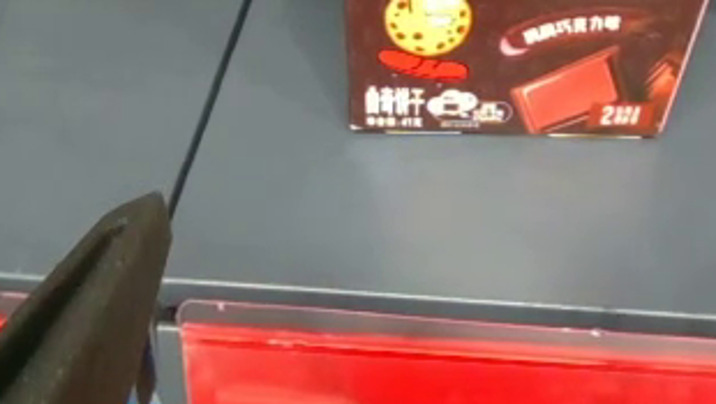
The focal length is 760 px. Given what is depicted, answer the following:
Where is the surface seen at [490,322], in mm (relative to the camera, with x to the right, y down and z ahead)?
(31, 28, 174)

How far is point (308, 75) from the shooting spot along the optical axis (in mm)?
240

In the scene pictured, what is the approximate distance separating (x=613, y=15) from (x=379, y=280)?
8.7 centimetres

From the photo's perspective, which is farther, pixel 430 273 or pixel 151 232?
pixel 430 273

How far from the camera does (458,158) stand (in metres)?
0.213

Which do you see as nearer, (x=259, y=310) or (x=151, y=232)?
(x=151, y=232)

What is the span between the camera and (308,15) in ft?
0.851

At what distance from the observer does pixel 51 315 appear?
9.4 centimetres

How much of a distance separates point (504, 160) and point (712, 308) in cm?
6.8

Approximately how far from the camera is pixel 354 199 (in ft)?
0.673

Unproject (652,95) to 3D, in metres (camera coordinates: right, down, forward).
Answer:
(0.080, -0.029, 0.202)

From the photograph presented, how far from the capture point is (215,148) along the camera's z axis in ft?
0.723

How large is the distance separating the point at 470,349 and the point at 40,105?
0.496 feet

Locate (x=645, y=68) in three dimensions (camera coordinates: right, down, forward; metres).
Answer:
(0.075, -0.035, 0.195)

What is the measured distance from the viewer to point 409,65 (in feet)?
0.657

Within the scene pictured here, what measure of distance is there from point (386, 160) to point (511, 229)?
4.1 cm

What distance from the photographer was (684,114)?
0.724ft

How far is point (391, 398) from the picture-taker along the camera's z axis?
180 millimetres

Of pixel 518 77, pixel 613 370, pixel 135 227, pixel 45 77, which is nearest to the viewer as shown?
pixel 135 227

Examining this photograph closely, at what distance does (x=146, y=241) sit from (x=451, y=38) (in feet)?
0.355

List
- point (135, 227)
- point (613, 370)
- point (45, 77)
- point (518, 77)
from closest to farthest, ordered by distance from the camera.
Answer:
point (135, 227), point (613, 370), point (518, 77), point (45, 77)

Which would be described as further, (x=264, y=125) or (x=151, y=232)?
(x=264, y=125)

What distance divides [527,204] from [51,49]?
0.530 ft
